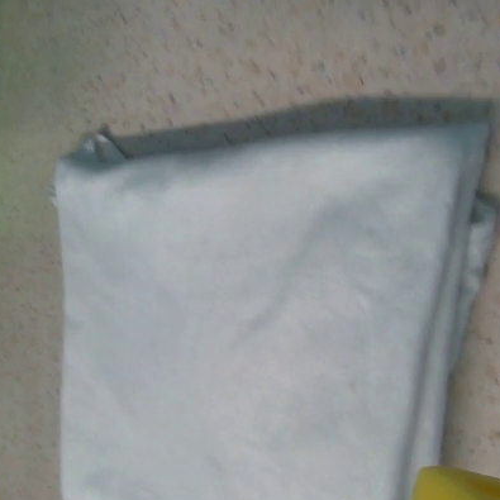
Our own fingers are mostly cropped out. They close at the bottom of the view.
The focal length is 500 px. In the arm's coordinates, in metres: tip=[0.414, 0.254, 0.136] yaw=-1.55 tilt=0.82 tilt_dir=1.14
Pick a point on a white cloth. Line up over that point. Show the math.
White cloth: pixel (267, 295)
Where the gripper would land: (415, 378)
Error right in the picture ≈ -0.062 m
Error up in the picture ≈ 0.024 m
Picture right, in the arm's axes = (cos(yaw), sin(yaw)) = (cos(-1.55), sin(-1.55)) = (0.021, -1.000)
Picture up, in the arm's axes = (-sin(yaw), cos(yaw)) = (1.000, 0.021)
Move = error right * picture right + error up * picture up = -0.062 * (0.021, -1.000) + 0.024 * (1.000, 0.021) = (0.023, 0.063) m
Goal = tip + move = (0.414, 0.254) + (0.023, 0.063) = (0.437, 0.317) m
Length of the move = sqrt(0.023^2 + 0.063^2) = 0.067 m
Lined up already (within 0.02 m)? 0.067 >= 0.02, so no
